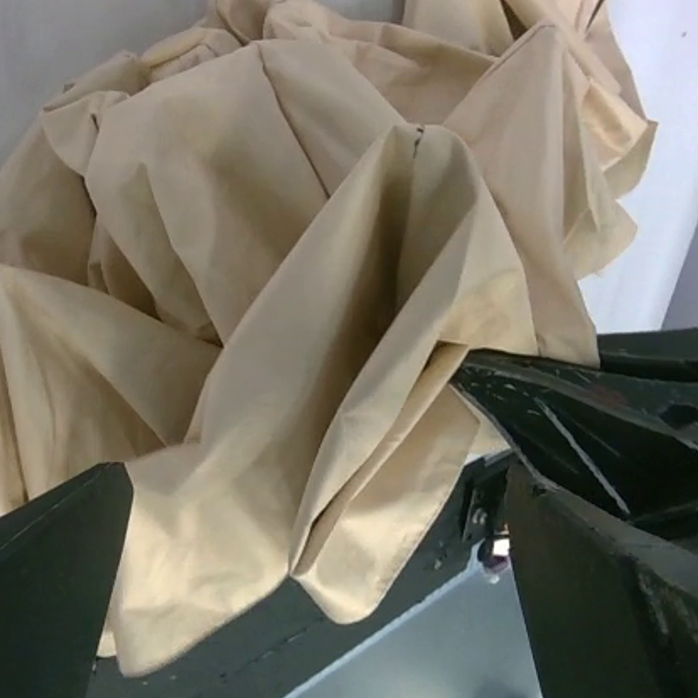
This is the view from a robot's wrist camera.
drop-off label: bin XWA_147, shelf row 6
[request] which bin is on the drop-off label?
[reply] XWA_147
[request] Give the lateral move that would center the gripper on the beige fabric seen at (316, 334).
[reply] Right: 0.001 m
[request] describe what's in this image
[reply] A close-up of a crumpled, folded tan cloth with dark gripper parts along the lower edges and a pale surface behind it.
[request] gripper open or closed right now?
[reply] The gripper looks open, with a wide gap between its dark fingers.
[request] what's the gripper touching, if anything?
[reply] the crumpled tan cloth
